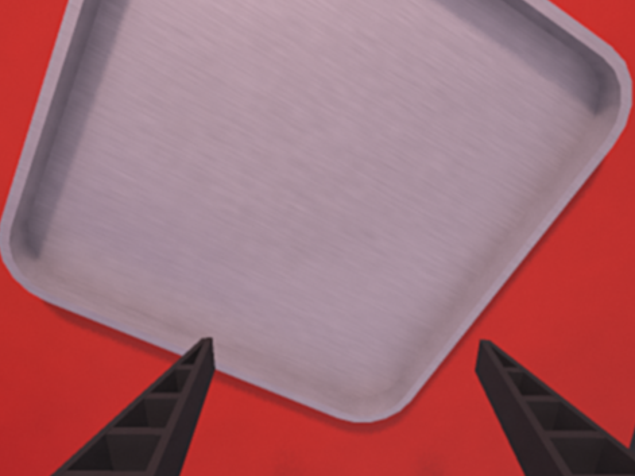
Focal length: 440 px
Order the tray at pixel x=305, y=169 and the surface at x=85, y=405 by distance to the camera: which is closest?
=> Going with the tray at pixel x=305, y=169.
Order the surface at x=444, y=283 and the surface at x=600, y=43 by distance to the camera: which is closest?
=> Going with the surface at x=600, y=43.
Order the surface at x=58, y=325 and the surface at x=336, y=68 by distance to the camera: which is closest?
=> Going with the surface at x=336, y=68.
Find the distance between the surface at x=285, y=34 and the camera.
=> Roughly 0.25m.
